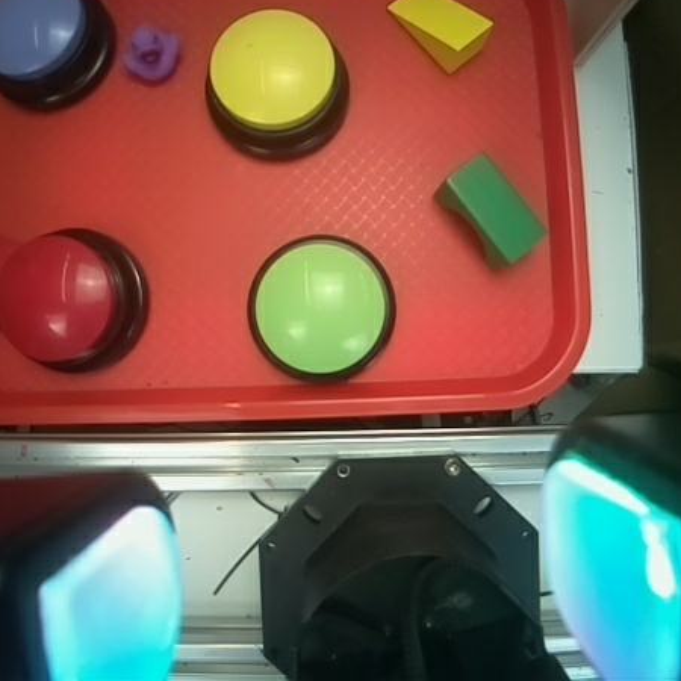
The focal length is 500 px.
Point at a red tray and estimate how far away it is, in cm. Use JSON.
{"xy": [403, 392], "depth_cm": 30.7}
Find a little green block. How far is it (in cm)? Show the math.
Pixel: (491, 211)
Edge pixels: (457, 172), (527, 255)
Span in pixels = sqrt((527 - 457)^2 + (255 - 172)^2) = 109 px
Actual span: about 6.7 cm
Depth = focal length * actual span / span in pixels = 500 * 6.7 / 109 = 30.7 cm
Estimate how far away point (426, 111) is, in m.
0.33
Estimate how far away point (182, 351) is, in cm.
31.5
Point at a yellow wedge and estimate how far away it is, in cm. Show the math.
Pixel: (444, 24)
Edge pixels: (419, 43), (459, 3)
Span in pixels = sqrt((459 - 419)^2 + (43 - 3)^2) = 57 px
Actual span: about 3.7 cm
Depth = focal length * actual span / span in pixels = 500 * 3.7 / 57 = 32.5 cm
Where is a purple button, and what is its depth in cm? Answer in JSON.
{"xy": [35, 34], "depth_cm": 28.9}
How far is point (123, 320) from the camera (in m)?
0.29
